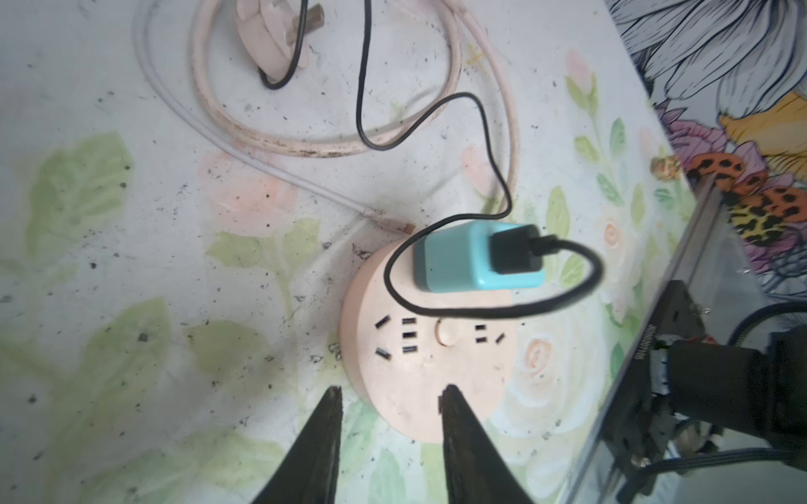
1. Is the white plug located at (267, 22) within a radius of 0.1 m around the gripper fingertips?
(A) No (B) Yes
(A)
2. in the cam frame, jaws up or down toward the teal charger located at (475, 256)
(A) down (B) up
(B)
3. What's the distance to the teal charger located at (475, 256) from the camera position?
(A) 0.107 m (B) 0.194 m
(A)
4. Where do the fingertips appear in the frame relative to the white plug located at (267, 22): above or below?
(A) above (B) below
(B)
